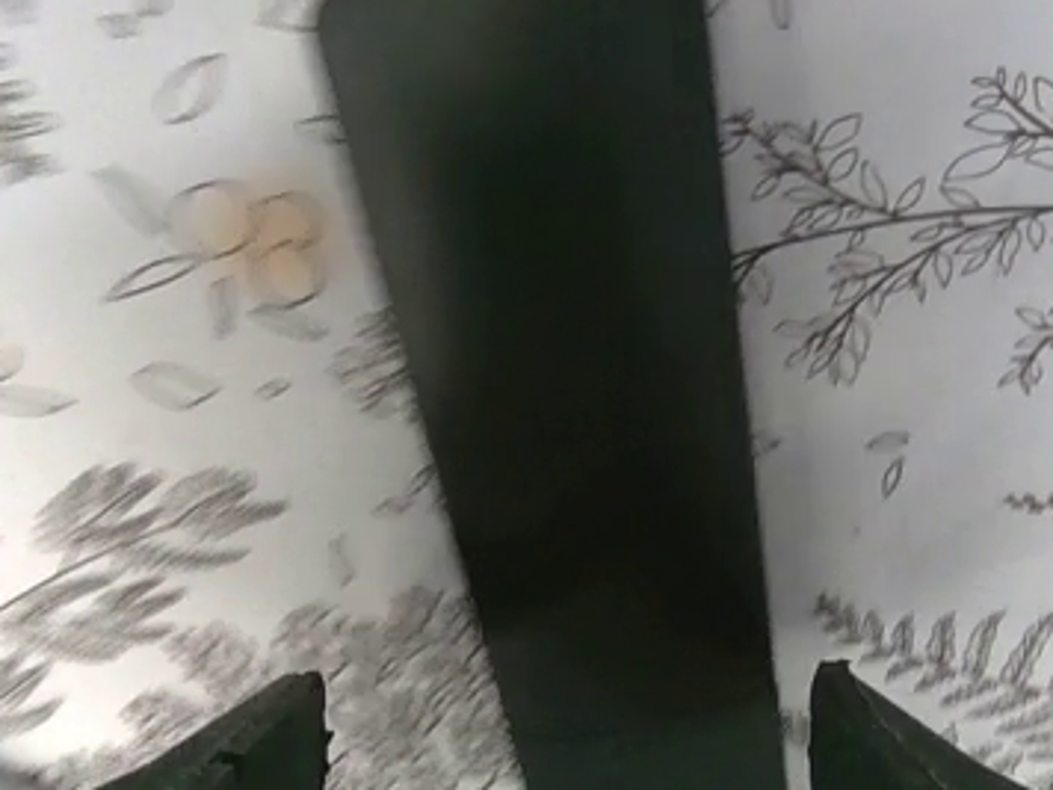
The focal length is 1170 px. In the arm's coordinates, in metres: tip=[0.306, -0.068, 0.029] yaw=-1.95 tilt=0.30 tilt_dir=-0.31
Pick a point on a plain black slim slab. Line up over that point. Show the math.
Plain black slim slab: at (578, 480)
Going straight down, the gripper lands at: (569, 662)
Gap right in the image ≈ 0.002 m
Gap up in the image ≈ 0.028 m
Image right, in the arm's axes = (cos(yaw), sin(yaw)) = (cos(-1.95), sin(-1.95)) = (-0.370, -0.929)
Image up, in the arm's axes = (-sin(yaw), cos(yaw)) = (0.929, -0.370)
Move = gap right × image right + gap up × image up = 0.002 × (-0.370, -0.929) + 0.028 × (0.929, -0.370) = (0.025, -0.012) m
New position = tip + move = (0.306, -0.068) + (0.025, -0.012) = (0.331, -0.080) m
Distance to move = √(0.025² + (-0.012)²) = 0.028 m
Lined up to begin with (within 0.02 m)? 0.028 ≥ 0.02, so no
